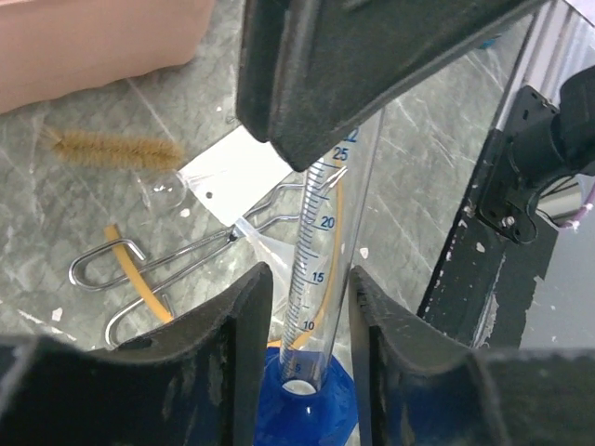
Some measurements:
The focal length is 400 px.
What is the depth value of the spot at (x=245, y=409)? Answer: The camera is 4.3 in from the spot at (x=245, y=409).
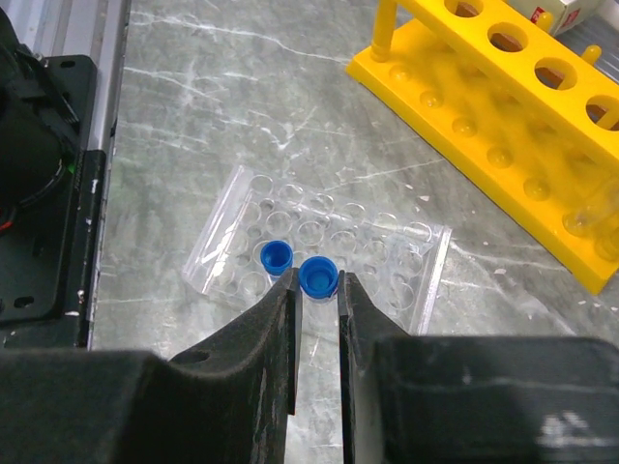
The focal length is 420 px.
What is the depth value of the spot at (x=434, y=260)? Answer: The camera is 10.2 in from the spot at (x=434, y=260).
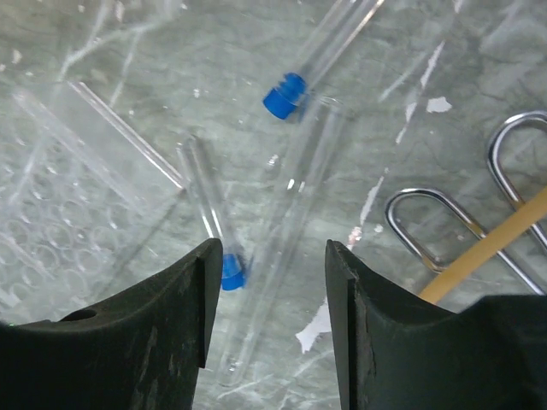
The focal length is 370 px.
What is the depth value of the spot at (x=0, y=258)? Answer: The camera is 10.2 in from the spot at (x=0, y=258).
